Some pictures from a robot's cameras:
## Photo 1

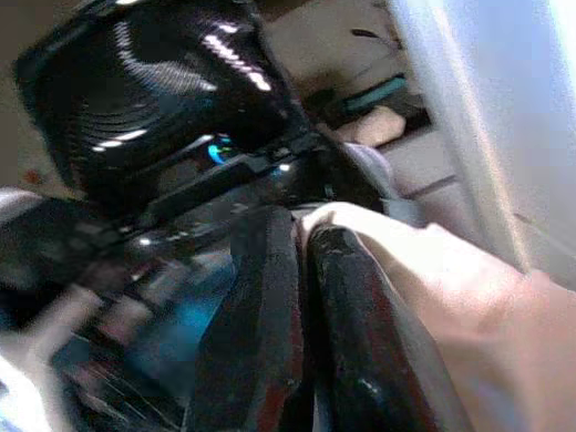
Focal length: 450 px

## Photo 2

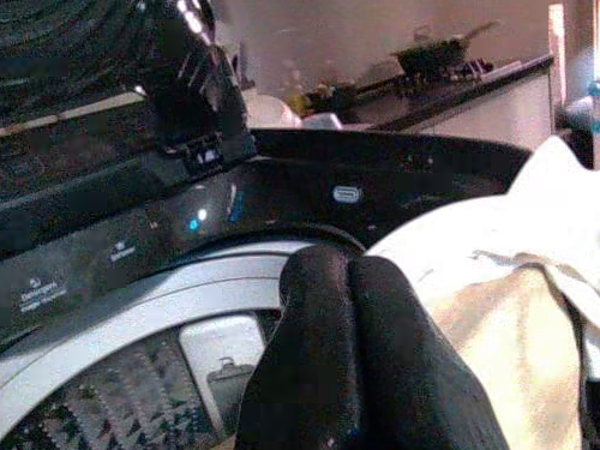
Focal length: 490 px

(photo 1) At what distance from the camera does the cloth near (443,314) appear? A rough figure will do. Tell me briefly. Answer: Somewhere near 10 centimetres.
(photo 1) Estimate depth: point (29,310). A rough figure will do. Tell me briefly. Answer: It's roughly 15 centimetres from the lens.
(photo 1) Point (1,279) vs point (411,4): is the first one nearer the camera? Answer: yes
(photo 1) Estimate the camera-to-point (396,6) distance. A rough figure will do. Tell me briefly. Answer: That's 35 centimetres.
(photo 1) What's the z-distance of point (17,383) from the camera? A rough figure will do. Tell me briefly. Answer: 14 centimetres from the camera.
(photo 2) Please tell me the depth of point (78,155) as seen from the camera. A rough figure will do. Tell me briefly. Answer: It's 48 centimetres away.
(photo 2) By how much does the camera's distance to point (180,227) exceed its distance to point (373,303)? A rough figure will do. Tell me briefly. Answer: 47 centimetres, approximately.
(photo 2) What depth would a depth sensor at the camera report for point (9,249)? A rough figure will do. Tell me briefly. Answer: 44 centimetres or so.
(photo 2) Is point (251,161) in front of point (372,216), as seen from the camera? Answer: no
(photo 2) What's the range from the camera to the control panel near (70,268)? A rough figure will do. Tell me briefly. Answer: About 48 centimetres from the camera.
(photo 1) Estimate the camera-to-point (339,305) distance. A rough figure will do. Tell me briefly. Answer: It's roughly 7 centimetres from the lens.
